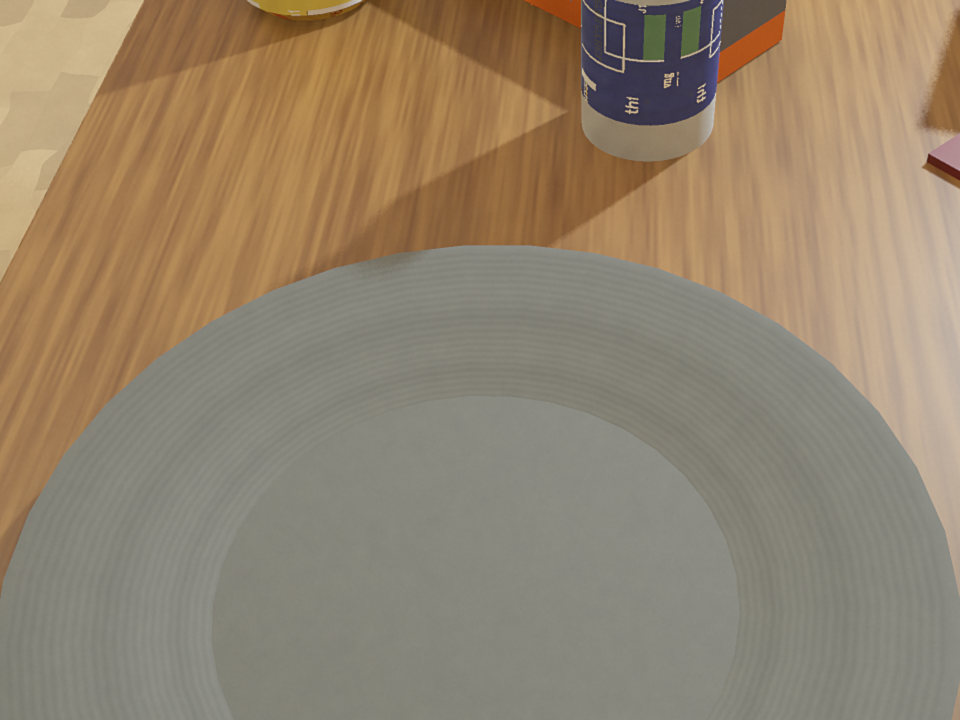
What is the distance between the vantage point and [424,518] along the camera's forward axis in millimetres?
346

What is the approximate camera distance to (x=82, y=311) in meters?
0.416

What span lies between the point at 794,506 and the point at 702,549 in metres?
0.026

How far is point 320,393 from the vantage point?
1.226 feet

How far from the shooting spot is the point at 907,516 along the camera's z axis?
1.054ft

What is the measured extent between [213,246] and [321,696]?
0.581 ft

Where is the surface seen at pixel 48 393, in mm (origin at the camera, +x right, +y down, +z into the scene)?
(-128, 10, 392)

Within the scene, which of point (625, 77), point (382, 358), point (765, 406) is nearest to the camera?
point (765, 406)

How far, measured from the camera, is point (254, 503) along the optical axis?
0.353 metres

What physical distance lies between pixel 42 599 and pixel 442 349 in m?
0.129

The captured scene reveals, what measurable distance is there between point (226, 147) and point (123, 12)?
143.7cm

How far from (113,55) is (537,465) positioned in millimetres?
1513

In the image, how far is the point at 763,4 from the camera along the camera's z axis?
0.476 metres

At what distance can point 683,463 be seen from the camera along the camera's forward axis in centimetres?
35.3

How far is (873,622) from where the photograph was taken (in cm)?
30.5

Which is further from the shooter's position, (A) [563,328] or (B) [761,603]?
(A) [563,328]

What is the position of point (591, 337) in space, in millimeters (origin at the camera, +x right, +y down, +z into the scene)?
(32, -6, 379)

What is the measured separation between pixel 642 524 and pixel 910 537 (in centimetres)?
6.6

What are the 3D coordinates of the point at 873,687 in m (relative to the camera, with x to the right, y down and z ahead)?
(0.088, 0.073, 0.293)

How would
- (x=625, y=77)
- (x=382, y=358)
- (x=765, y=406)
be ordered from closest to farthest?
(x=765, y=406)
(x=382, y=358)
(x=625, y=77)

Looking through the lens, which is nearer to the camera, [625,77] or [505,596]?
[505,596]

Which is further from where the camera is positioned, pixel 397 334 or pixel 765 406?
pixel 397 334

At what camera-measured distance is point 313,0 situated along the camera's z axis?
20.29 inches
